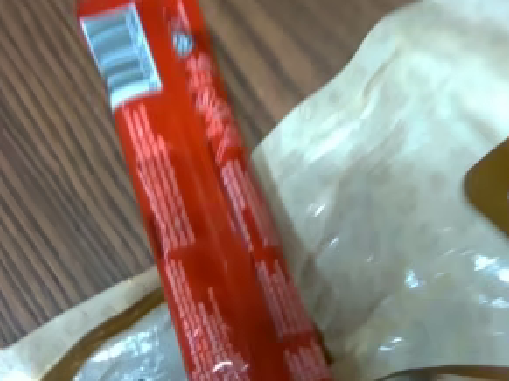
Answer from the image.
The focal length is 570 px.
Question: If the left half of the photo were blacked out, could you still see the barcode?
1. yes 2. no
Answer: 2.

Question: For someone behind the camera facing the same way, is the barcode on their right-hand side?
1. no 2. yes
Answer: 1.

